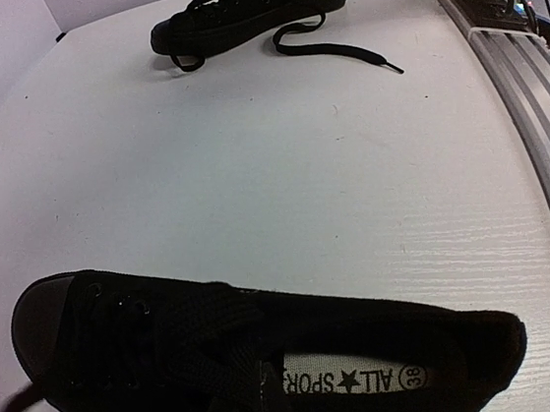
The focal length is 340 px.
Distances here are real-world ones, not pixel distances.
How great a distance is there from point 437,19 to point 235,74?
0.250m

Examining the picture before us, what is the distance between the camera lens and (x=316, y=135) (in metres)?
0.241

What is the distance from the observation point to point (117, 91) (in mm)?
340

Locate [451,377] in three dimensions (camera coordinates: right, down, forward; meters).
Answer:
(0.075, 0.071, 0.115)

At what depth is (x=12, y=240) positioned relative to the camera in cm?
23.8

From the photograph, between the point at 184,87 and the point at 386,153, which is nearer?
the point at 386,153

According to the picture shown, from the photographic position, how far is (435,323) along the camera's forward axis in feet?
0.370

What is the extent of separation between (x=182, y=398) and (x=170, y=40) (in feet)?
1.075

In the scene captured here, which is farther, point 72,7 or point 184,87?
point 72,7

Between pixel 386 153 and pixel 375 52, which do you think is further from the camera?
pixel 375 52

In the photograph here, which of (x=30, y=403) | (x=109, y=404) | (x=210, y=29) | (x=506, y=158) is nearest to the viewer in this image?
(x=109, y=404)

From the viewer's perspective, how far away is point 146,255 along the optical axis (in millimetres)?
206

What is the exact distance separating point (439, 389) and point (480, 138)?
0.188 meters

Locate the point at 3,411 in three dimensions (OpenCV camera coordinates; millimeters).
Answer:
(-186, 145, 147)

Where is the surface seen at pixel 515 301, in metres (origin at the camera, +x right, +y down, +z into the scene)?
(0.133, 0.052, 0.148)

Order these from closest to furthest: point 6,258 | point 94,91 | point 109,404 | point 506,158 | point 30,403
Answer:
point 109,404, point 30,403, point 506,158, point 6,258, point 94,91

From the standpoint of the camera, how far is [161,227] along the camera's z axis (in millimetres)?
216

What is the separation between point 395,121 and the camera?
9.31 inches

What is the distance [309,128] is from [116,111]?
0.208 meters

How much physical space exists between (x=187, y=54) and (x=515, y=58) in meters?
0.338

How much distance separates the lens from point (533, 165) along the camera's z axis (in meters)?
0.193

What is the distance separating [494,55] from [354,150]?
19.5 cm

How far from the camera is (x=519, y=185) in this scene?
0.613ft
